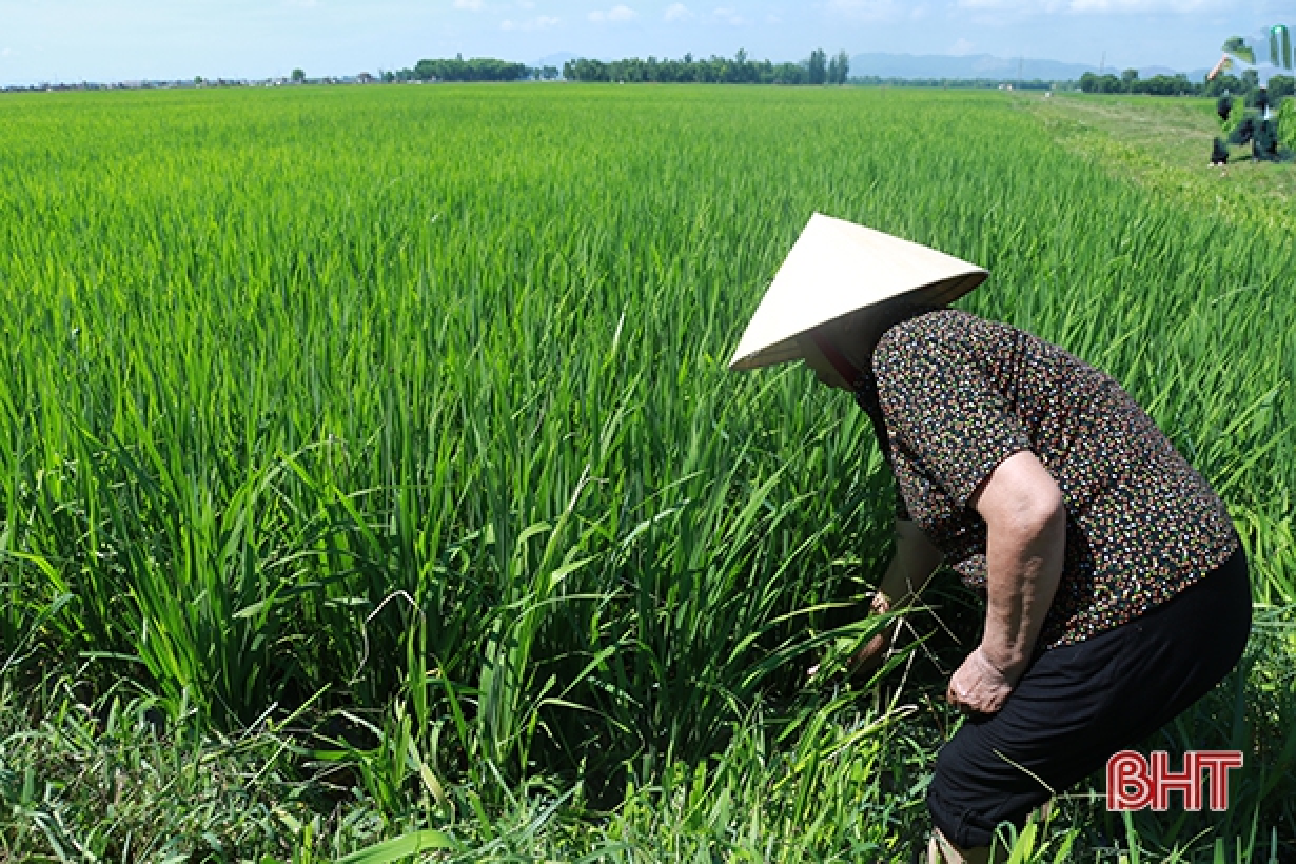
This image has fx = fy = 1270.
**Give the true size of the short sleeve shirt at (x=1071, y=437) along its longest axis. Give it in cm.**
about 60 cm

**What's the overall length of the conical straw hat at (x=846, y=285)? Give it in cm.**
about 43 cm

